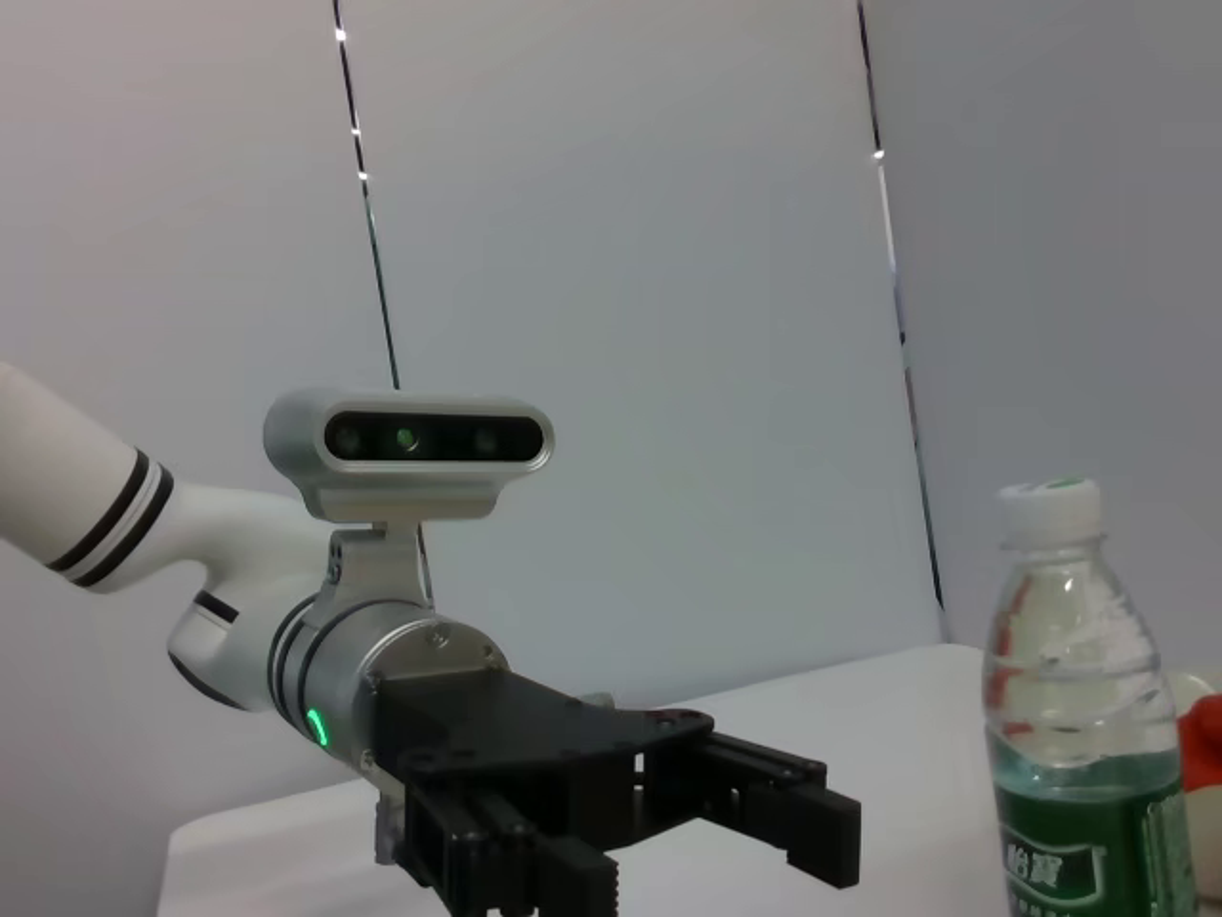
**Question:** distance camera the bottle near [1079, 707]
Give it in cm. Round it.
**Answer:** 36 centimetres

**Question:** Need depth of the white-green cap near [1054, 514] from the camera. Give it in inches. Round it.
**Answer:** 15 inches

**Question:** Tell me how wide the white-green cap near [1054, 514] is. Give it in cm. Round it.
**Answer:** 2 centimetres

